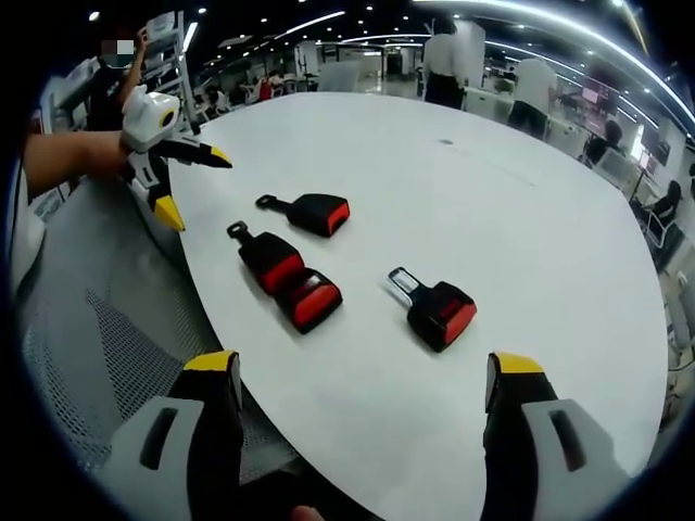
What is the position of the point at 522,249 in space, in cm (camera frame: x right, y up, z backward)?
(24.8, 1.8, -27.3)

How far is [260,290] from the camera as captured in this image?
0.238 metres

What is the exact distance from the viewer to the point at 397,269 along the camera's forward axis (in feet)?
0.819

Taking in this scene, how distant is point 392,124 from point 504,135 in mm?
487

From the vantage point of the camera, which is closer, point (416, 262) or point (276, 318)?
point (276, 318)

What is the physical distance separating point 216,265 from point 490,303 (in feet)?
1.098

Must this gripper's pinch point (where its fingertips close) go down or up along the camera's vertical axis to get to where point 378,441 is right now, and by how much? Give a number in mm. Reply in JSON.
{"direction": "down", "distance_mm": 75}

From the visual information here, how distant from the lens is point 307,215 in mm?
282

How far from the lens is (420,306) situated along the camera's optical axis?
19.4cm

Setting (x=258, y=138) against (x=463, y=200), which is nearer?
(x=463, y=200)

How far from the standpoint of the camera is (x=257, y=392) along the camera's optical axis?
0.162 m

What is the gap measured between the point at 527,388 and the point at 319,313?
0.560 ft

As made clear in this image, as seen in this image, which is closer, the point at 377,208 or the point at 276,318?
the point at 276,318

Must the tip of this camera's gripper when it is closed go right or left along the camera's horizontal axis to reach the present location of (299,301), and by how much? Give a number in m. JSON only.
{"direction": "left", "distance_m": 0.052}

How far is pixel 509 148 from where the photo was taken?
1.904 ft

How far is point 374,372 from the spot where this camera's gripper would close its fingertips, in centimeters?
6.1

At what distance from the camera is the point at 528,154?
56.4 cm

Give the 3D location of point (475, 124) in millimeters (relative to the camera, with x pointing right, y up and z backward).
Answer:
(478, 543, -702)

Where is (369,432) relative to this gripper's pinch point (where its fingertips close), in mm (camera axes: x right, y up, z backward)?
(8, -69, -15)

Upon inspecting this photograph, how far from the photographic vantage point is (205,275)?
254 mm

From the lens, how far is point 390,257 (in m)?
0.266

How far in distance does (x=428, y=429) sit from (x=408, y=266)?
17.2 cm

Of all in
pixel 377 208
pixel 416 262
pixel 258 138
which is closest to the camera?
pixel 416 262

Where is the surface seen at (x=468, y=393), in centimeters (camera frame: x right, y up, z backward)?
(9.7, -11.3, -15.5)

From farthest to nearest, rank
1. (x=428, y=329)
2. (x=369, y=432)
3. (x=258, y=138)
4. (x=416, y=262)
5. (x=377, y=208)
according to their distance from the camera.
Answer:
1. (x=258, y=138)
2. (x=377, y=208)
3. (x=416, y=262)
4. (x=428, y=329)
5. (x=369, y=432)

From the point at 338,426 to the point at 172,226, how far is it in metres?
0.291

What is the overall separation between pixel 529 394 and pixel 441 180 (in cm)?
41.8
